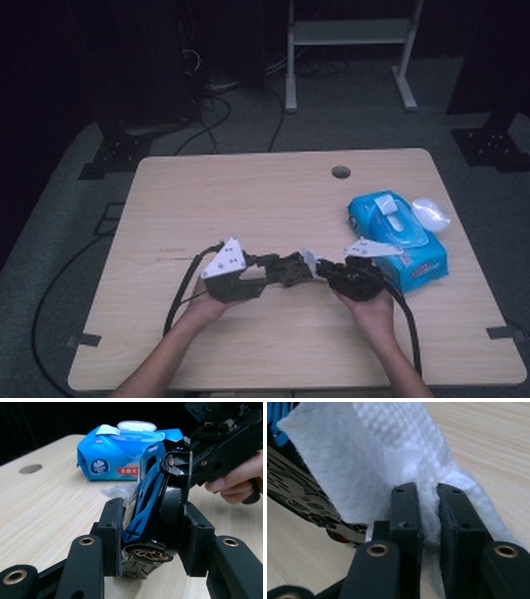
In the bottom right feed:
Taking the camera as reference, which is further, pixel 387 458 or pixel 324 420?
pixel 387 458

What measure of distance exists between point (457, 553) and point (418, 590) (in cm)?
1.5

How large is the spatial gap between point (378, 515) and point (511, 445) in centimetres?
14.5

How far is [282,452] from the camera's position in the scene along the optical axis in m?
0.09

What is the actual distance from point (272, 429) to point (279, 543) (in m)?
0.12

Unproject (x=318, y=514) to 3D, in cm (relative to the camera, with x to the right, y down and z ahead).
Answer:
(-4.1, 0.7, 14.3)

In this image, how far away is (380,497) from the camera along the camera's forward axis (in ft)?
0.31

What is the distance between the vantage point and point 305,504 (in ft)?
0.44

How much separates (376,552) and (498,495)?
0.413 feet

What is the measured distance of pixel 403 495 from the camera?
0.09 metres

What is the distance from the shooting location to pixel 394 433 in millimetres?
119

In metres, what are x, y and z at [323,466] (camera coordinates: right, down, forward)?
(-0.021, -0.010, 0.078)

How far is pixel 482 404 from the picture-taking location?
0.24 meters

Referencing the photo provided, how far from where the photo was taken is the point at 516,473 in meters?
0.18

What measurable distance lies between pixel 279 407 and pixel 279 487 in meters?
0.04

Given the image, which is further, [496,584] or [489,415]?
[489,415]

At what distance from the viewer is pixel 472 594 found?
8.0cm

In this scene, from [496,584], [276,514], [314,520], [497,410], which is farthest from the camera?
[497,410]

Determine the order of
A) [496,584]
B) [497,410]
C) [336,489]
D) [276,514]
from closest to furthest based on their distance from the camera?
[496,584]
[336,489]
[276,514]
[497,410]

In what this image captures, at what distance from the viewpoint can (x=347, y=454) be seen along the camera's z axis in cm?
8.0

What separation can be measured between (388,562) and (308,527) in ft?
0.46

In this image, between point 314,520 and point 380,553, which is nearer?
point 380,553

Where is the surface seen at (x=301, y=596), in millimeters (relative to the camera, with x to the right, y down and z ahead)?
(-20, 20, 57)
